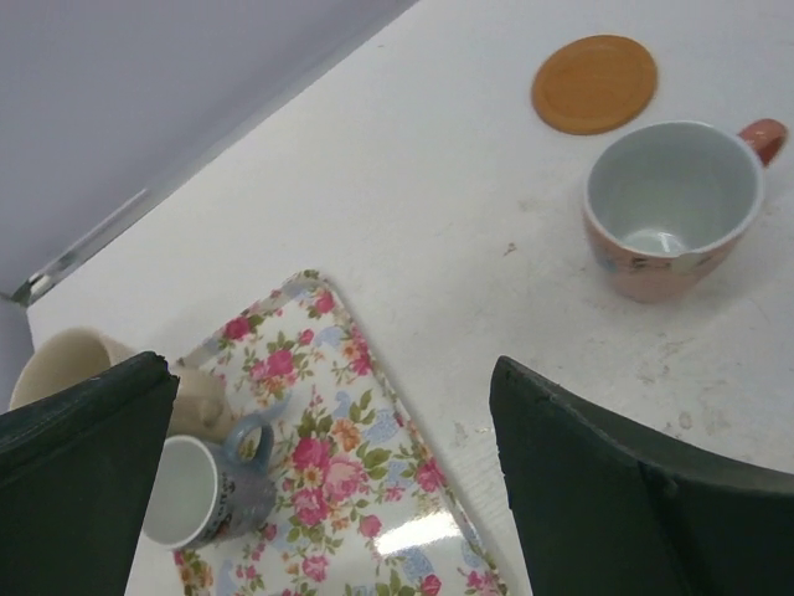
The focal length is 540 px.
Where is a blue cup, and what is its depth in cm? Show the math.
Position in the image: (214, 487)
Opposite edges: (196, 438), (224, 538)
Apparent span = √((224 − 196)² + (538 − 438)²) = 104 px
Actual span ≈ 6.5 cm
Distance = focal length × actual span ÷ apparent span = 540 × 6.5 ÷ 104 = 33.8 cm
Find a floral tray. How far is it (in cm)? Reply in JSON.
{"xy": [367, 533], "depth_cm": 37.0}
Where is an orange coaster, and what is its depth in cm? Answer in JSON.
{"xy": [597, 77], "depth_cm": 41.7}
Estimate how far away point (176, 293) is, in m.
0.53
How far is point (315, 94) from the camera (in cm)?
54.4
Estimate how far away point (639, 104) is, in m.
0.40
